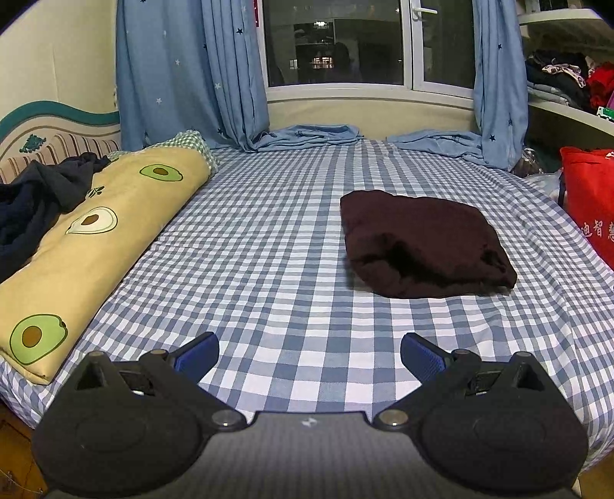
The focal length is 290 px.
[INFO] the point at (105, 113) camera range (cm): 113.2
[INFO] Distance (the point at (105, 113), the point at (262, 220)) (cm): 136.2
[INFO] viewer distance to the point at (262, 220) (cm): 69.4
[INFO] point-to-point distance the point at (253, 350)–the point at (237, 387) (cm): 6.3
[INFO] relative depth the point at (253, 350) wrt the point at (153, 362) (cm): 29.4
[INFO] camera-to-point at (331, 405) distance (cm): 30.1
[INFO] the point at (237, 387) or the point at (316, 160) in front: point at (237, 387)
